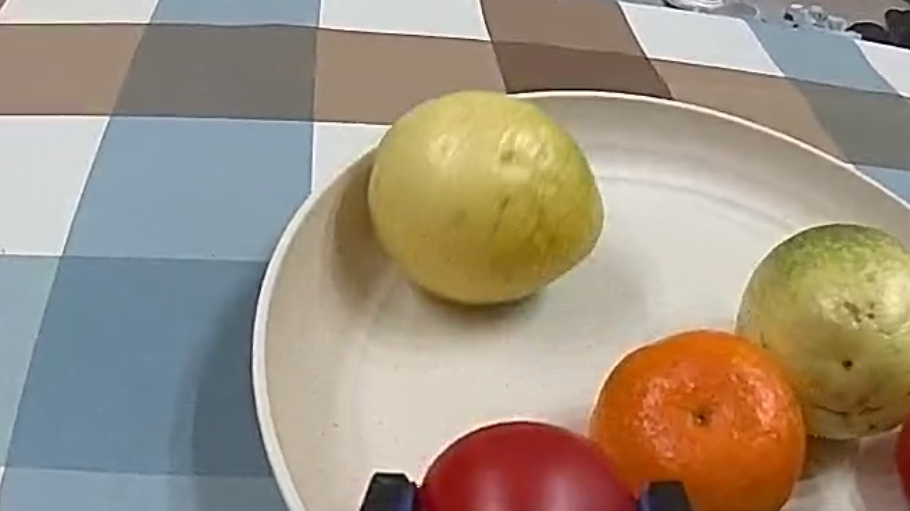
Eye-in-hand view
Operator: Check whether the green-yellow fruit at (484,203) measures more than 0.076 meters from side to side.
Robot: no
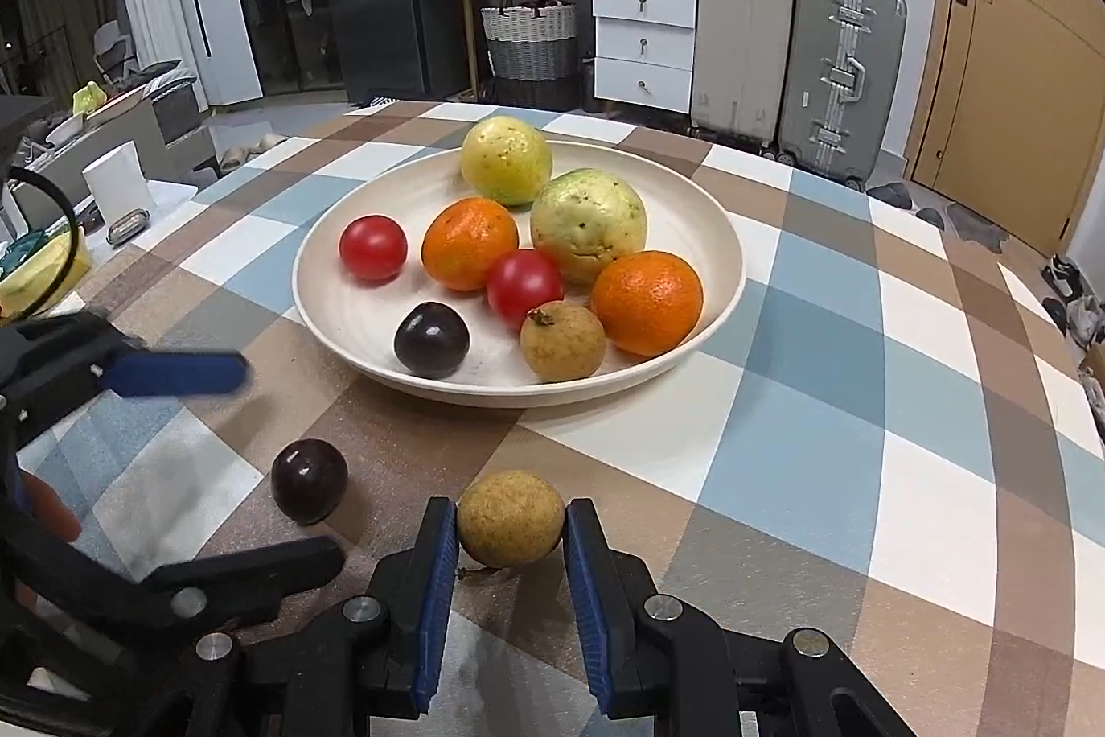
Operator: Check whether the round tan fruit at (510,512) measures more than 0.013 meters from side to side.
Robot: yes
